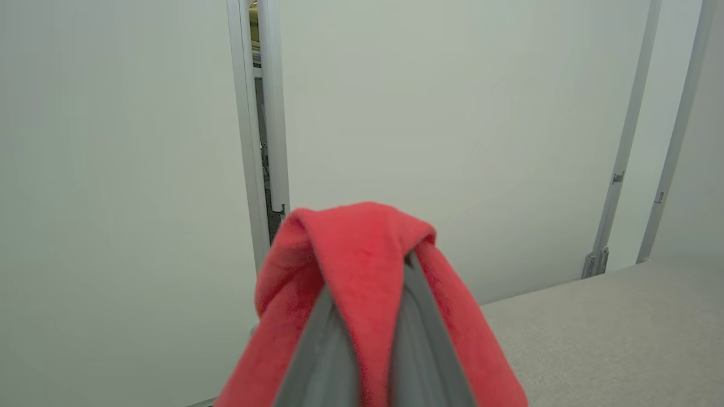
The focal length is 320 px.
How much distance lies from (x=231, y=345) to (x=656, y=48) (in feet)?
4.44

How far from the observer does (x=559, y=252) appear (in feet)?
3.61

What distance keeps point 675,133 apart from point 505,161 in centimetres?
48.6

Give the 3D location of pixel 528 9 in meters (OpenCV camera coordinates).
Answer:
(0.389, -0.456, 0.713)

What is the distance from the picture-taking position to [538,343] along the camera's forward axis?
46.6 centimetres

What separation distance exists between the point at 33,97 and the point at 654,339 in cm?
99.7

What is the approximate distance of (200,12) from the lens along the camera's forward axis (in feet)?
1.64

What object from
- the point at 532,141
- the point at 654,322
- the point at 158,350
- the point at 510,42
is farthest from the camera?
the point at 532,141

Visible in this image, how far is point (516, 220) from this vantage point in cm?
94.6

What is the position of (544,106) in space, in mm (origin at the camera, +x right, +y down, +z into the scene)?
(495, -263, 834)

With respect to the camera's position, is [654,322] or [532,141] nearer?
[654,322]

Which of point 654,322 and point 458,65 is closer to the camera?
point 654,322

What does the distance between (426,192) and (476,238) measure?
0.25m

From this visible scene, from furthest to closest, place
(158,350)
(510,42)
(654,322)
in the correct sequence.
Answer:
(510,42) → (158,350) → (654,322)

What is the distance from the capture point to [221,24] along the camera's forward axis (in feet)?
1.70

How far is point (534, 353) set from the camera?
1.469ft

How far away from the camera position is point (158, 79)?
0.51 m

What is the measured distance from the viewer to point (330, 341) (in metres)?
0.06

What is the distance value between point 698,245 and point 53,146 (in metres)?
1.42

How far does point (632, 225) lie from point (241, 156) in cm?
116.7

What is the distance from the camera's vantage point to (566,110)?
87.3 cm

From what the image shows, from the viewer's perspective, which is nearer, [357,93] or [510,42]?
[357,93]

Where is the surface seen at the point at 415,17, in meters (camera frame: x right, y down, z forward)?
(0.105, -0.370, 0.624)
